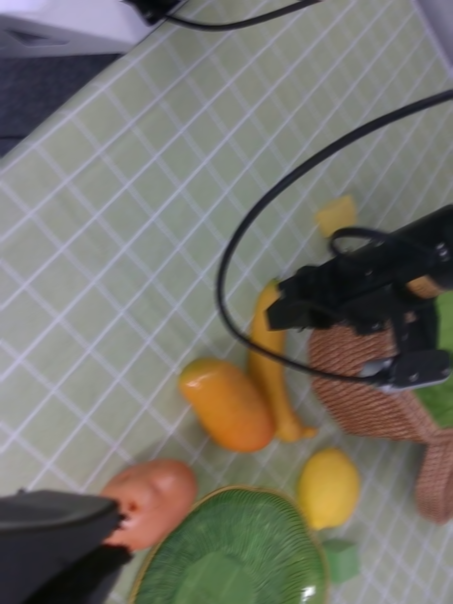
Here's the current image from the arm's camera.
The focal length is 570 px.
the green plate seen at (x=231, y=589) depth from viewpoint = 58.6cm
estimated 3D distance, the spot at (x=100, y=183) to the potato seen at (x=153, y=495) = 28.6cm
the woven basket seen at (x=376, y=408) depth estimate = 62.1cm
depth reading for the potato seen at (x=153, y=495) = 46.8cm
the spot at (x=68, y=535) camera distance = 8.9cm
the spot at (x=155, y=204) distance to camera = 57.4cm
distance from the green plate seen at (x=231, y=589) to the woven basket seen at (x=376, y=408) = 24.3cm
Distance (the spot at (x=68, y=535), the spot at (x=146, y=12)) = 60.5cm
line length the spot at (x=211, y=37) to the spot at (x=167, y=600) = 58.8cm
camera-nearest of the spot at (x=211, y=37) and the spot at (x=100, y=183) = The spot at (x=100, y=183)
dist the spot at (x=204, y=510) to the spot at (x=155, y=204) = 30.6cm
